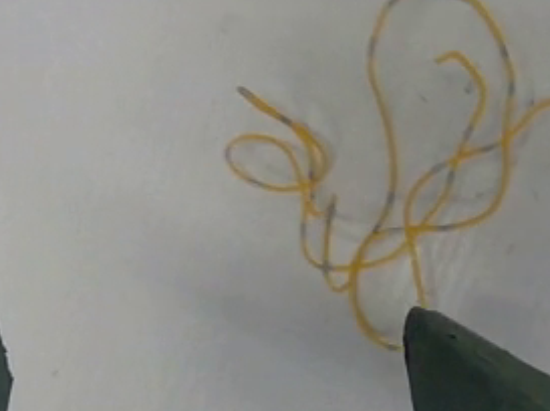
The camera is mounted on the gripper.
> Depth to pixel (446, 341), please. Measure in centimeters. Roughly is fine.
about 13 cm
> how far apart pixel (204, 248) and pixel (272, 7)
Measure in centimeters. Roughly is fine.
about 8 cm
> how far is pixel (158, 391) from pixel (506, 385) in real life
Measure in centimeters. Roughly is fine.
about 16 cm
